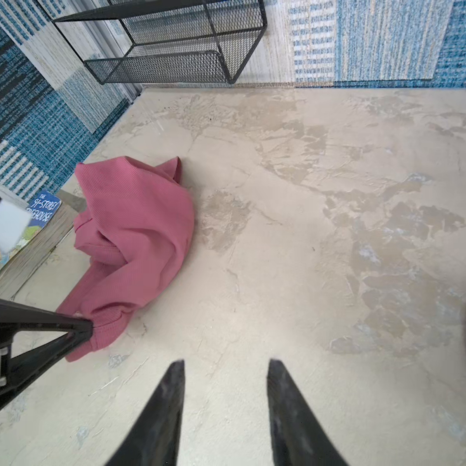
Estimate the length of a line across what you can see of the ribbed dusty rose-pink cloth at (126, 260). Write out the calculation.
Real size ≈ 18.6 cm
Endpoints: (116, 338), (139, 161)
Size in the image = sqrt((139 - 116)^2 + (338 - 161)^2) = 178 px
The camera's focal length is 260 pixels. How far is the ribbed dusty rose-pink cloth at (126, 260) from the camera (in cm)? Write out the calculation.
Depth = focal length * real size / size in the image = 260 * 18.6 / 178 = 27.2 cm
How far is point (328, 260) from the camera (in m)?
0.274
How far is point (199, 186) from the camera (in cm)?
39.8
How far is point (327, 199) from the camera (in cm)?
31.0
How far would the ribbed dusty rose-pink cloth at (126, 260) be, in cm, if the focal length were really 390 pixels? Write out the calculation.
Depth = focal length * real size / size in the image = 390 * 18.6 / 178 = 40.8 cm
